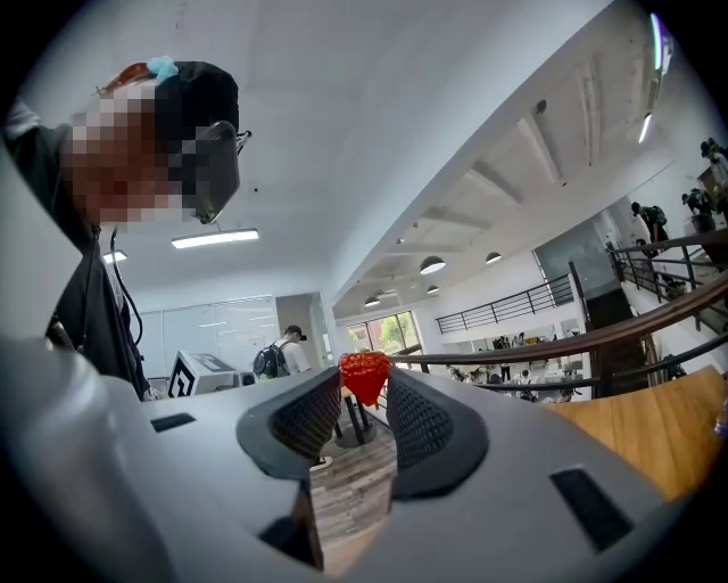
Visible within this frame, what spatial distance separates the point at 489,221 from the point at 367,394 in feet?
18.803

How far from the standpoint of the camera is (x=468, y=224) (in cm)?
402.9

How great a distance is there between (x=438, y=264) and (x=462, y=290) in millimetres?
3949

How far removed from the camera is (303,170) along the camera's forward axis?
1.954m

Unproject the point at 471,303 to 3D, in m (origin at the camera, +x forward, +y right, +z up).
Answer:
(5.612, 3.818, -0.518)

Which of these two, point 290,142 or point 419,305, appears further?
point 419,305

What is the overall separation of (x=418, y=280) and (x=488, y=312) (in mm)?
2696

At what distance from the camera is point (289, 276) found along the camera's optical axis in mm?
2870

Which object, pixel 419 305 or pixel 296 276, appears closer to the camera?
pixel 296 276

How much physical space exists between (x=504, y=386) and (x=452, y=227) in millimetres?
4150

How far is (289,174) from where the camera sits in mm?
1952

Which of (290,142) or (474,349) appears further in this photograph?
(474,349)

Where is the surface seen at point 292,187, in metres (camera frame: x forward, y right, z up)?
(2.136, -1.008, 1.431)

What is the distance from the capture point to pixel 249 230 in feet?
5.422

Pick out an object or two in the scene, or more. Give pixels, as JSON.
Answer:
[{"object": "bench", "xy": [655, 438]}, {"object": "strawberry", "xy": [364, 374]}]

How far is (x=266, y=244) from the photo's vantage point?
274.3 cm

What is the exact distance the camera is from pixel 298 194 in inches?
88.80

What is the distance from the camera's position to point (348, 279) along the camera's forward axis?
2257 mm
